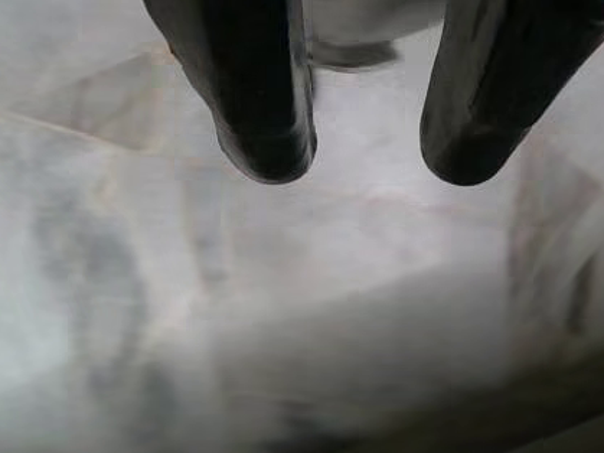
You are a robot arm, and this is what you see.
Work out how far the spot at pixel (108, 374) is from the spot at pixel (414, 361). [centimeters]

About 34.6 cm apart.

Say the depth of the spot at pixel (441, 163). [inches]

3.5 in from the camera.

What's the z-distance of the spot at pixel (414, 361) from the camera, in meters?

Maybe 0.694 m.

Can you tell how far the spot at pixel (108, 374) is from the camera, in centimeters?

The camera is 63.1 cm from the spot at pixel (108, 374).

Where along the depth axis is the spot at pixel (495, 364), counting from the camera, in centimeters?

Approximately 71.3 cm.

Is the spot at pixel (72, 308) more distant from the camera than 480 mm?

yes

